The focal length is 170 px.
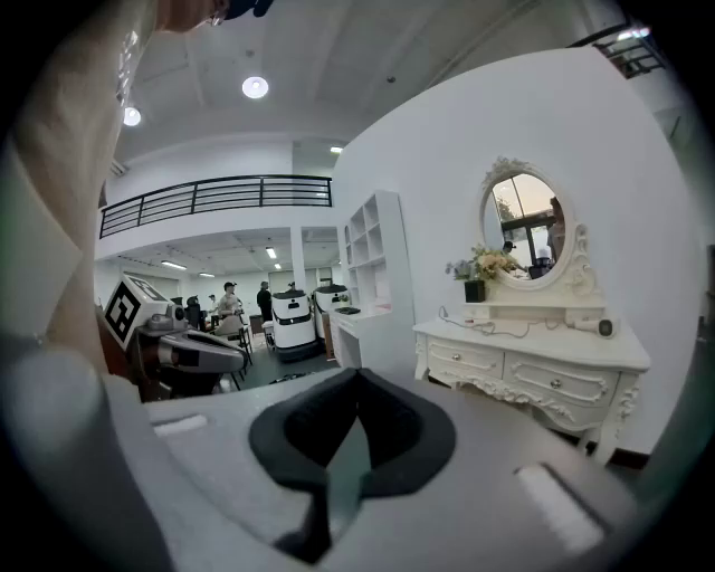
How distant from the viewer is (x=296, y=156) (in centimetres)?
374.9

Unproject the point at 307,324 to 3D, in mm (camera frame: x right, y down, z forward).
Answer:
(-819, 654, 2649)

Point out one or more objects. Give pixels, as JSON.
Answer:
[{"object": "hair dryer", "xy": [589, 325]}]

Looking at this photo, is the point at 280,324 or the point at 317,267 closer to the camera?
the point at 280,324

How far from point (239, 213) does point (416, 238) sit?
3.578 m

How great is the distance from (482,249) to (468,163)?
618 mm

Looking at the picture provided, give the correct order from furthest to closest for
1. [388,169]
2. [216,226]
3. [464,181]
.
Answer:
[216,226] → [388,169] → [464,181]

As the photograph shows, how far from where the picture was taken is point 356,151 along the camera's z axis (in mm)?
2369

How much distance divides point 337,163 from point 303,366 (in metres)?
4.046

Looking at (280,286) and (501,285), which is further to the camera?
(280,286)

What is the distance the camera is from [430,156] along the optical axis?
3.793 ft

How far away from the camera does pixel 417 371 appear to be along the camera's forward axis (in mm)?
950

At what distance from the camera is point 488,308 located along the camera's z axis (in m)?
0.802

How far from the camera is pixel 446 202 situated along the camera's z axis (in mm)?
1127

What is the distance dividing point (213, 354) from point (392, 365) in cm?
165.4

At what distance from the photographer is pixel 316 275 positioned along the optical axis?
5.057 meters

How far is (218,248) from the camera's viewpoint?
3914 millimetres

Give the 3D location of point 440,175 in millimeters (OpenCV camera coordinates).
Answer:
(652, -858, 1120)
